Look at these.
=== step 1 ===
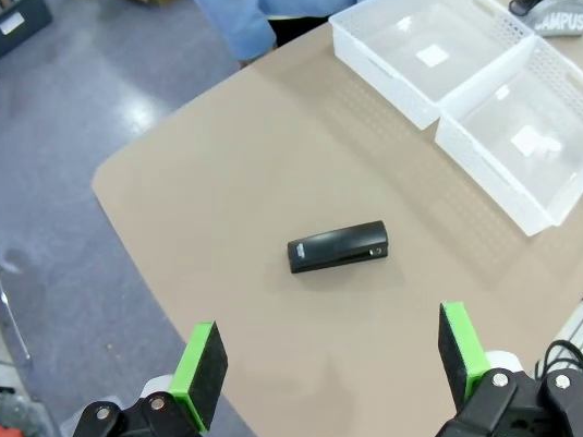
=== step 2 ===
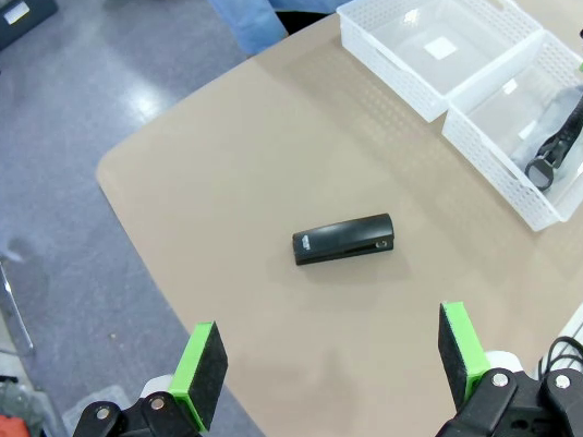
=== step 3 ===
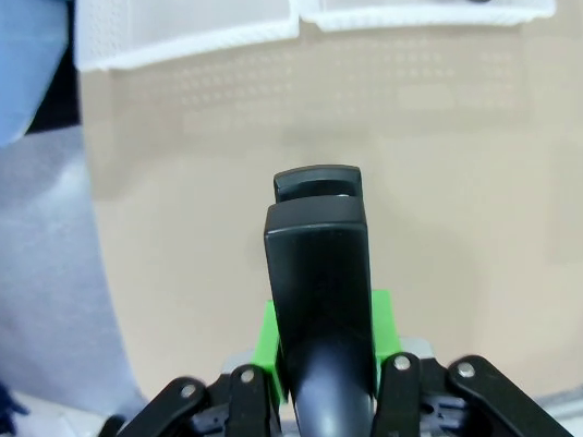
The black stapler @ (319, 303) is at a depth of 11.1 centimetres.
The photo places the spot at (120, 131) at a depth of 40.4 centimetres.
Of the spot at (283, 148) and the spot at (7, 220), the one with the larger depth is the spot at (7, 220).
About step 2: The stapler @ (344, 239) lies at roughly 43.4 centimetres from the camera.
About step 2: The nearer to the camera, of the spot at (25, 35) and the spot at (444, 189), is the spot at (444, 189).
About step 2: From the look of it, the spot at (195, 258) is 48.0 centimetres from the camera.
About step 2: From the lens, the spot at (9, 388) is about 108.8 centimetres away.
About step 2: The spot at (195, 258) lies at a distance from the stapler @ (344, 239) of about 18.6 centimetres.
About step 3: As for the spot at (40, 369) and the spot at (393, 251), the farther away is the spot at (40, 369).
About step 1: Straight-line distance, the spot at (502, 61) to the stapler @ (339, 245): 38.4 centimetres.
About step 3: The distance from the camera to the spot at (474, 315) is 38.0 centimetres.
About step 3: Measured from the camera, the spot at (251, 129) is 38.1 centimetres away.
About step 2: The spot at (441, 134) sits 52.6 centimetres from the camera.
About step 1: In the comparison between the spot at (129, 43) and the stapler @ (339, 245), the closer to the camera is the stapler @ (339, 245).
